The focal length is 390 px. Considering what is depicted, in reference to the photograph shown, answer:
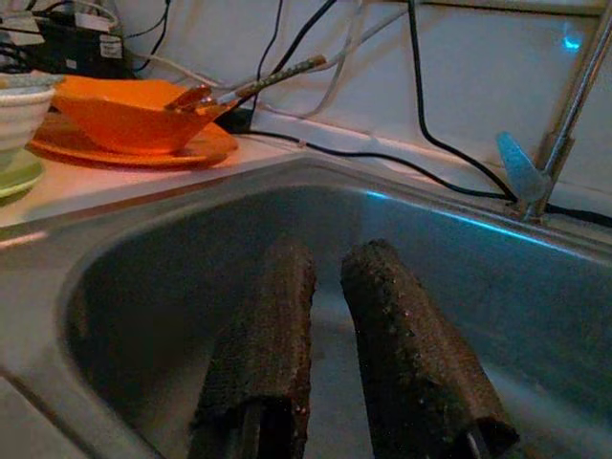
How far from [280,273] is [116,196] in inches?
10.98

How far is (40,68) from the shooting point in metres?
0.644

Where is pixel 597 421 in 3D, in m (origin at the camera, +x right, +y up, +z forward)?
(0.281, -0.186, 0.366)

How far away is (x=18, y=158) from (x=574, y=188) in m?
0.535

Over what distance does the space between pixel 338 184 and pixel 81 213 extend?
0.870ft

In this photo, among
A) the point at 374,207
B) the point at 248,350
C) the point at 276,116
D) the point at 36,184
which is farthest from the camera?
the point at 276,116

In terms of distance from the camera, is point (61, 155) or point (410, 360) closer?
point (410, 360)

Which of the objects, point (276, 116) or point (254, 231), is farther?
point (276, 116)

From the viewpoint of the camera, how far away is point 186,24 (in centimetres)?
62.5

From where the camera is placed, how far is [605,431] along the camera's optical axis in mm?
361

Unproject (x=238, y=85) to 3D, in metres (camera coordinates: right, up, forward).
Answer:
(-0.101, 0.220, 0.597)

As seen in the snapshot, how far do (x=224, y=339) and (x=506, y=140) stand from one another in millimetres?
381

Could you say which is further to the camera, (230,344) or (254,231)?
(254,231)

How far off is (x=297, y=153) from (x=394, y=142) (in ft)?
0.434

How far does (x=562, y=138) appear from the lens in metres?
0.370

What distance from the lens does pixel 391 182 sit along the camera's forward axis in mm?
454

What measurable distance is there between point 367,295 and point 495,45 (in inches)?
17.09

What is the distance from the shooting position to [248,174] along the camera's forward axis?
1.370 feet

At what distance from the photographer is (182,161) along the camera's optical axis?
14.86 inches

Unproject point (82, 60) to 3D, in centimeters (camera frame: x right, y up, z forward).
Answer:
(-36.8, 27.8, 63.9)

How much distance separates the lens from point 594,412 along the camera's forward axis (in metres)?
0.369

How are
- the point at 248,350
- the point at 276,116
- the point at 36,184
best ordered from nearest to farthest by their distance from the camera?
the point at 248,350 < the point at 36,184 < the point at 276,116

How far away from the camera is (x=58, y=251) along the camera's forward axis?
0.224 m
